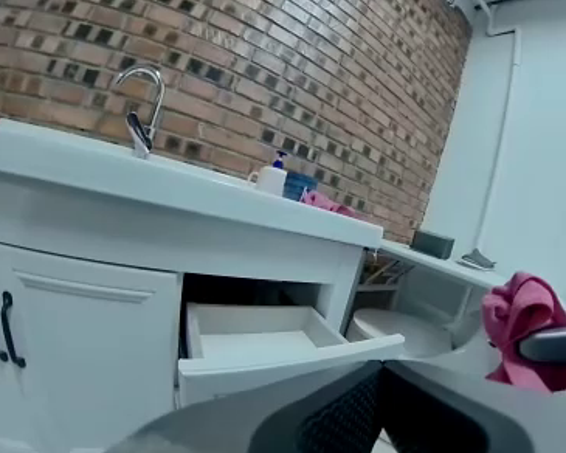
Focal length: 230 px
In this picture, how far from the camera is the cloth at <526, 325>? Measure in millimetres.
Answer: 107 mm
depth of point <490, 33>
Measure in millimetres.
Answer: 905 mm
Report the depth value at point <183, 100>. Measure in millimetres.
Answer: 712 mm
